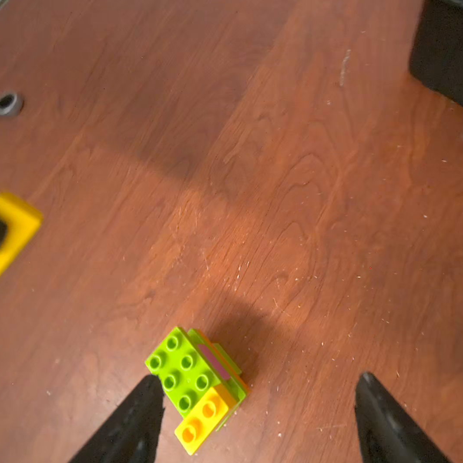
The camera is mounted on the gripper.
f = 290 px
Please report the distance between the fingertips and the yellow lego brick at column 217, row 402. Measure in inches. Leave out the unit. 3.7
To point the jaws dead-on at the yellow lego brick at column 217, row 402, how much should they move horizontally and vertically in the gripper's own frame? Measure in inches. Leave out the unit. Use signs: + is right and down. [-1.0, 3.0]
